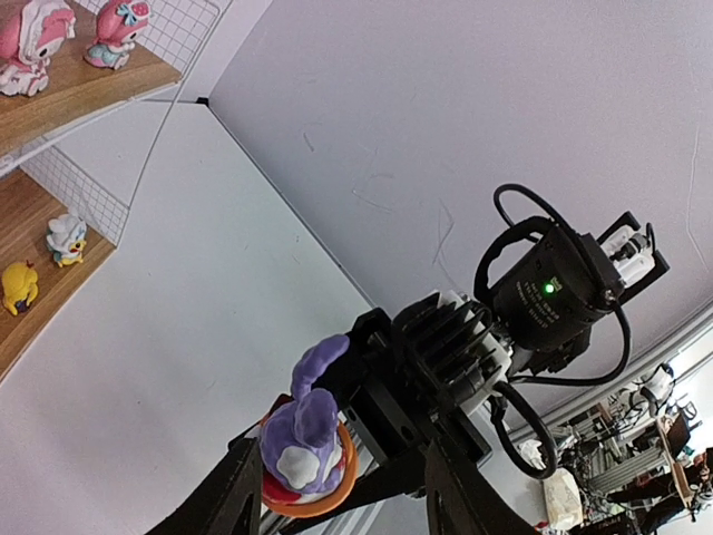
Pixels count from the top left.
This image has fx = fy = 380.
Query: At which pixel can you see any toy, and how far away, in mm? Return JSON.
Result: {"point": [303, 429], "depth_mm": 117}
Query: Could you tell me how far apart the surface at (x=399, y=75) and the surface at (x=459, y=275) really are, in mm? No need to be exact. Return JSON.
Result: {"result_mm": 392}
